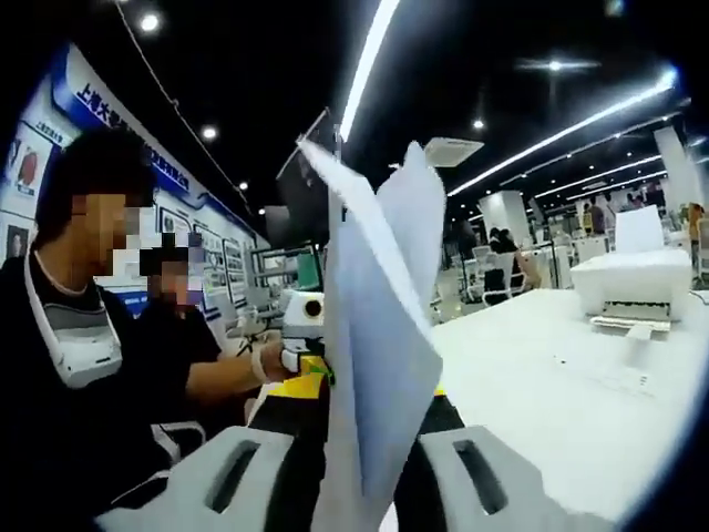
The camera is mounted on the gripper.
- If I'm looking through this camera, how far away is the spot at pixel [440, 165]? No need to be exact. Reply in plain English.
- From the look of it, the spot at pixel [440, 165] is 344 centimeters from the camera.
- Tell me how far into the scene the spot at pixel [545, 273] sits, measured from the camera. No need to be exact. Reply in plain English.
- The z-distance from the camera to the spot at pixel [545, 273] is 261 centimeters.
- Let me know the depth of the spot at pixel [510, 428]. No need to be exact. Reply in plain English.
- The camera is separated from the spot at pixel [510, 428] by 20 centimeters.
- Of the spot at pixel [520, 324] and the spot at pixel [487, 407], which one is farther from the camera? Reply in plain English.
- Measured from the camera, the farther of the spot at pixel [487, 407] and the spot at pixel [520, 324] is the spot at pixel [520, 324].
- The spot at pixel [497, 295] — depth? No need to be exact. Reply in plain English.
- The distance between the camera and the spot at pixel [497, 295] comes out to 180 centimeters.
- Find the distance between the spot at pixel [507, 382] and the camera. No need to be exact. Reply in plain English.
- The spot at pixel [507, 382] lies at roughly 31 centimeters from the camera.
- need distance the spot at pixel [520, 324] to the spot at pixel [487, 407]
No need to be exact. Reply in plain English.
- Between the spot at pixel [520, 324] and the spot at pixel [487, 407], the distance is 41 centimeters.
